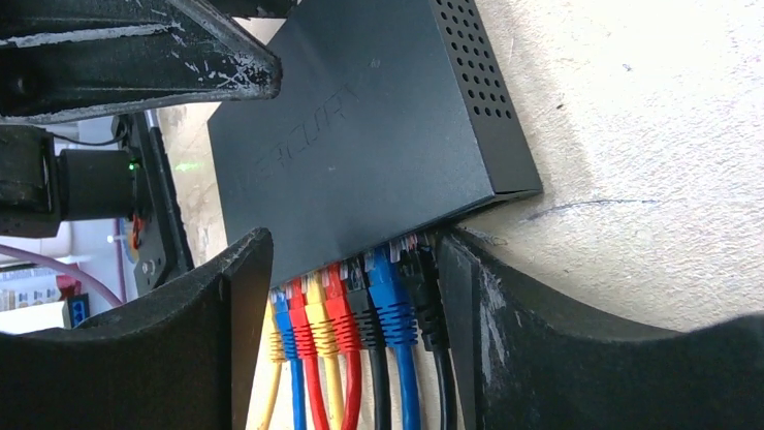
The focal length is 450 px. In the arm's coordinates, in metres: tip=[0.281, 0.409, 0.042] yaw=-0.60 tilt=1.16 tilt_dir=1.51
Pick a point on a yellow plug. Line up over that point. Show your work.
Yellow plug: pixel (316, 308)
Spot straight below the gripper: (376, 265)
Error right in the image ≈ -0.038 m
Error up in the image ≈ -0.019 m
Image right, in the arm's axes = (cos(yaw), sin(yaw)) = (cos(-0.60), sin(-0.60)) = (0.825, -0.565)
Image up, in the arm's axes = (-sin(yaw), cos(yaw)) = (0.565, 0.825)
Move = error right × image right + error up × image up = -0.038 × (0.825, -0.565) + (-0.019) × (0.565, 0.825) = (-0.042, 0.006) m
New position = tip + move = (0.281, 0.409) + (-0.042, 0.006) = (0.239, 0.415) m
Length of the move = √((-0.042)² + 0.006²) = 0.042 m
Lined up before moving (within 0.02 m)? 0.042 ≥ 0.02, so no
